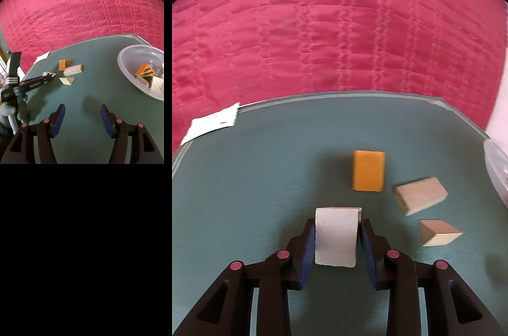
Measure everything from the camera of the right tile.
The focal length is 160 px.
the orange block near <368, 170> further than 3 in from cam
yes
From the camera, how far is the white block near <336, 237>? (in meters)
0.105 m
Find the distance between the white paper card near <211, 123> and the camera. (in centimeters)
27.6 cm
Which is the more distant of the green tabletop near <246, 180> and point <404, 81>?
point <404, 81>
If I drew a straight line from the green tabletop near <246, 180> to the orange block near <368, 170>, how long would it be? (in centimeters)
14.3 cm
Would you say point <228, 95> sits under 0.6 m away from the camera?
yes
